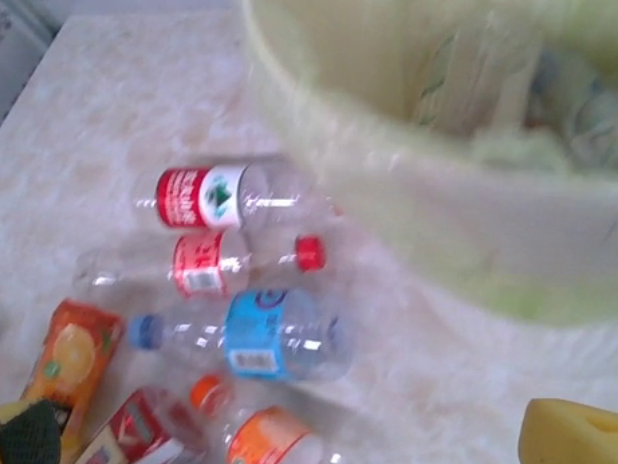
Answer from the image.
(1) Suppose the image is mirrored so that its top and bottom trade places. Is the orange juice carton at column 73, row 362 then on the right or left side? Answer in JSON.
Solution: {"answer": "left"}
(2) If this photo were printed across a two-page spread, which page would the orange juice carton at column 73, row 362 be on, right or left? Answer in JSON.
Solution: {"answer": "left"}
